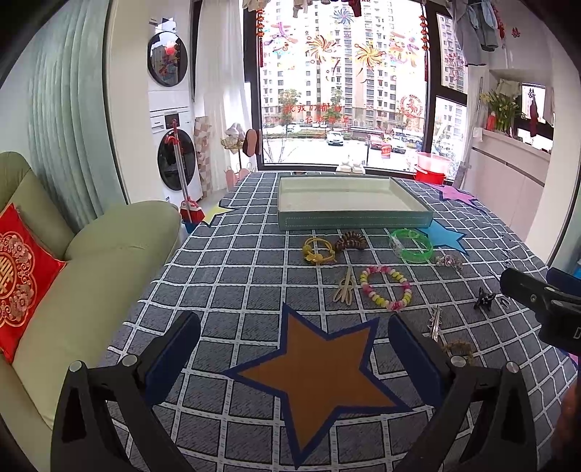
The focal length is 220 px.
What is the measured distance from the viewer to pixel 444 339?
0.602 feet

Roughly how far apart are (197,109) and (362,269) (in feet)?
7.25

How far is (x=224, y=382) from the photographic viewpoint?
0.531 ft

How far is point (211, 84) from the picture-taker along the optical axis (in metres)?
1.58

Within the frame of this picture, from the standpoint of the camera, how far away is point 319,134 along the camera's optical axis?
2004 mm

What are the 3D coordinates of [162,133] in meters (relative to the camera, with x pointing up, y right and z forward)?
(0.800, -0.913, 1.222)

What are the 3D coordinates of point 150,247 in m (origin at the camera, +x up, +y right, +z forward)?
(0.002, -0.373, 0.505)

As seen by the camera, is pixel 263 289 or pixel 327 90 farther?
pixel 327 90

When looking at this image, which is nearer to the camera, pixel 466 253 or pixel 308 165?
pixel 466 253

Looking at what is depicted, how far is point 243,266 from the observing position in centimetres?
29.5

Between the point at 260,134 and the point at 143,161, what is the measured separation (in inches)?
48.90

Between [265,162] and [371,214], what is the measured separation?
2089 mm

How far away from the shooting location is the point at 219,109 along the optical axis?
1.71 meters

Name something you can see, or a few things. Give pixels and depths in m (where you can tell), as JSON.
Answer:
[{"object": "green tray", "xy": [354, 220], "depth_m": 0.361}, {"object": "red cushion", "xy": [22, 280]}, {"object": "orange star", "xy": [312, 378], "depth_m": 0.167}, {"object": "green sofa", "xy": [84, 276]}]

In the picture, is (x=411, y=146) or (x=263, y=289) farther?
(x=411, y=146)

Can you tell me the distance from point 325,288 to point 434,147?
2.38 metres

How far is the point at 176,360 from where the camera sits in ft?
0.25

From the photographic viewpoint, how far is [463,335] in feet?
0.60
